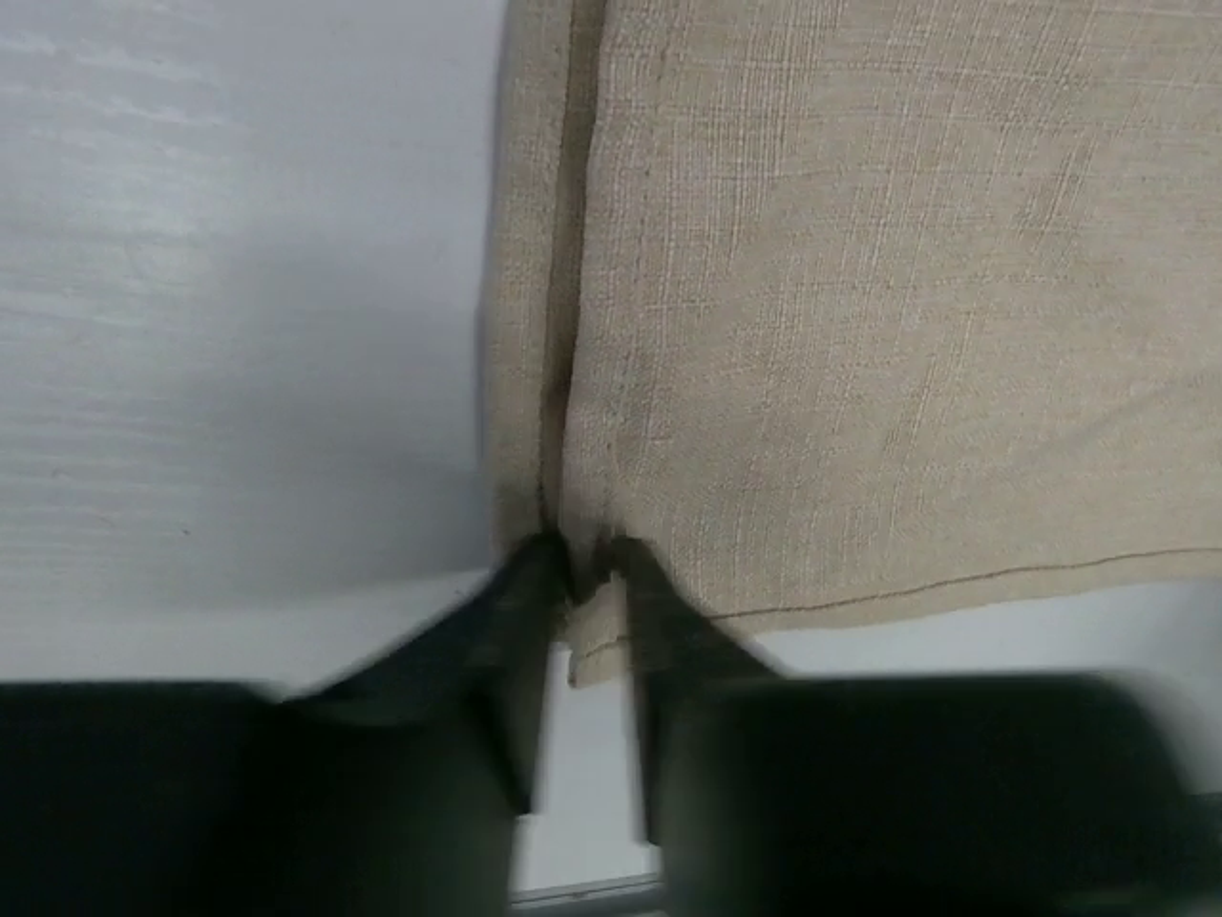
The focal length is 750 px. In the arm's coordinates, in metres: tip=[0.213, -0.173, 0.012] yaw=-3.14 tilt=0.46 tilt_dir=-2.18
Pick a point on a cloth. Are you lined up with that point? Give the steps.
Cloth: at (854, 277)
Where the gripper would land: (584, 544)
Error right in the picture: about 0.054 m
Error up in the picture: about 0.050 m
Picture right, in the arm's axes = (cos(yaw), sin(yaw)) = (cos(-3.14), sin(-3.14)) = (-1.000, -0.002)
Picture up, in the arm's axes = (-sin(yaw), cos(yaw)) = (0.002, -1.000)
Move = error right * picture right + error up * picture up = 0.054 * (-1.000, -0.002) + 0.050 * (0.002, -1.000) = (-0.054, -0.050) m
New position = tip + move = (0.213, -0.173) + (-0.054, -0.050) = (0.159, -0.223) m
Length of the move = sqrt((-0.054)^2 + (-0.050)^2) = 0.074 m
Lined up (within 0.02 m)? 0.074 >= 0.02, so no
